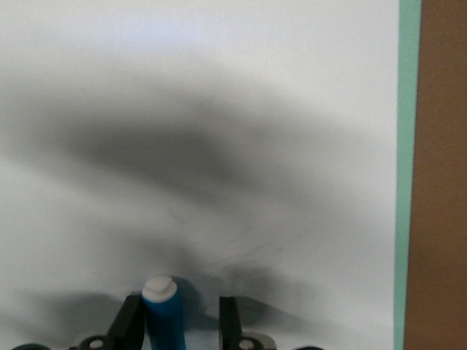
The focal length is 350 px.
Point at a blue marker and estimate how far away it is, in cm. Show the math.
Position in the image: (161, 295)
Edge pixels: (151, 345), (184, 340)
Span in the image = √((184 − 151)² + (345 − 340)²) = 33 px
True span ≈ 1.4 cm
Distance from the camera = focal length × true span / span in the image = 350 × 1.4 / 33 = 14.8 cm
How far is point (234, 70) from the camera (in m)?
0.14
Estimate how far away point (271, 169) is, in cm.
14.8
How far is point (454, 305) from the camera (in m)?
0.17
